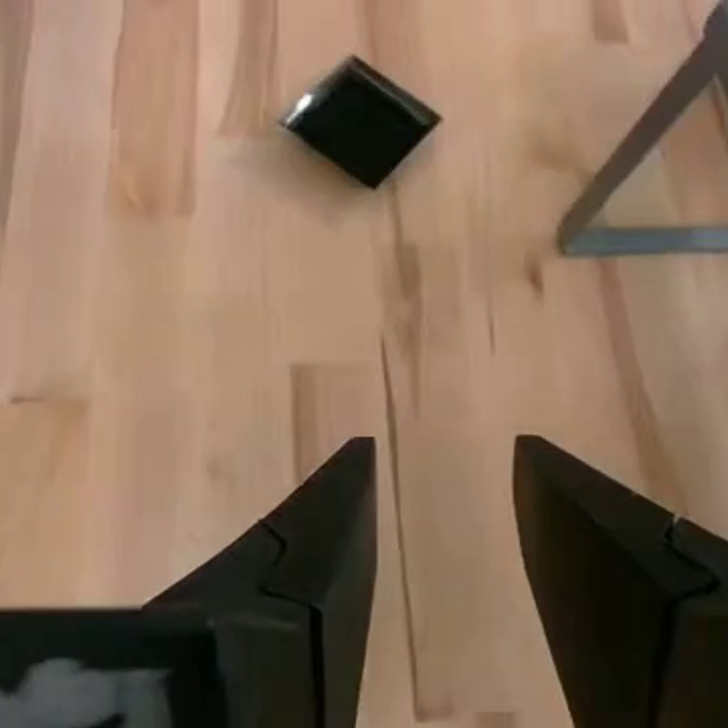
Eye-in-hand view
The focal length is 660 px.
The glossy black mini plate at [356, 118]: still ahead of the fingertips after they advance 54 centimeters in the direction they face? Write 1 for yes and 0 for no.
Answer: 0
Determine the left-right offset of the glossy black mini plate at [356, 118] from the fingertips.
Answer: left 3.2 centimeters
Give the vertical distance between the gripper's pointing direction and the glossy black mini plate at [356, 118] in the hand-mounted camera view.
Answer: up 5.4 centimeters
